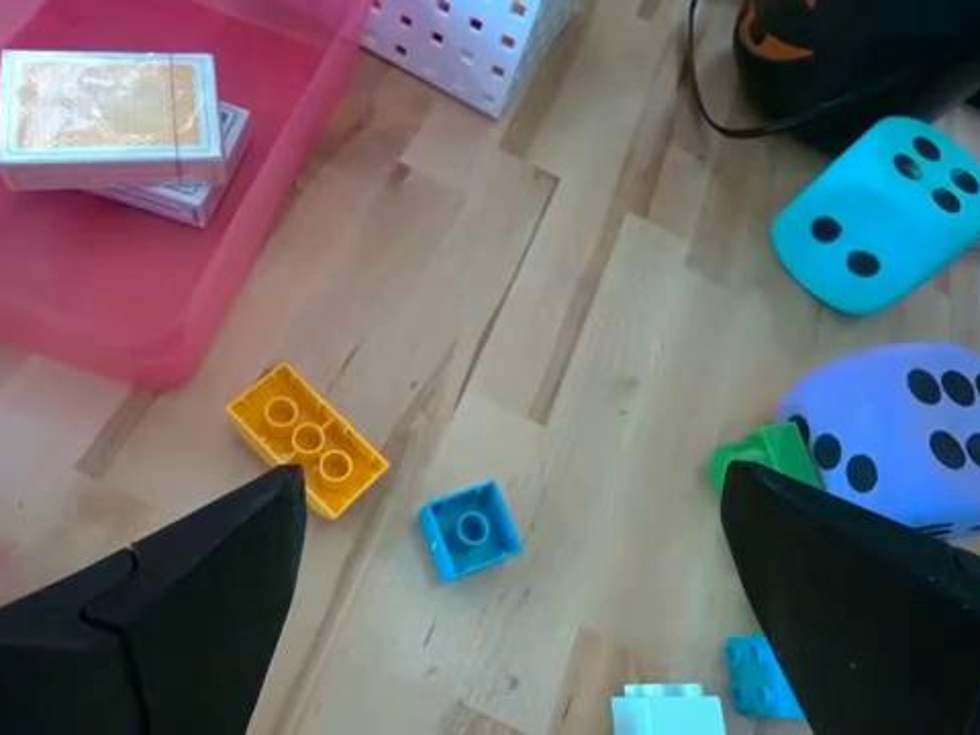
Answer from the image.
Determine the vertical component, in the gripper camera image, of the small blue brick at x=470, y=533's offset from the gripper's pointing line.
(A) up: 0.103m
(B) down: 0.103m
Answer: B
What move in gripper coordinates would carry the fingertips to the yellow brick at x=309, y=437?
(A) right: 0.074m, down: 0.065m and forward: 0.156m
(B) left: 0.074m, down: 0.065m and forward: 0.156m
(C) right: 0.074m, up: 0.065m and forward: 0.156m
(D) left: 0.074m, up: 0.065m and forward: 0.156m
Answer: B
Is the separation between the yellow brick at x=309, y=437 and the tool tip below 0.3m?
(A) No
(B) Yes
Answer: B
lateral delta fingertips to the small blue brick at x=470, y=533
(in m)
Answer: left: 0.006m
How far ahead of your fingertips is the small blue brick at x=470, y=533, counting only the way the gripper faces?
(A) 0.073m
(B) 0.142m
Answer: B
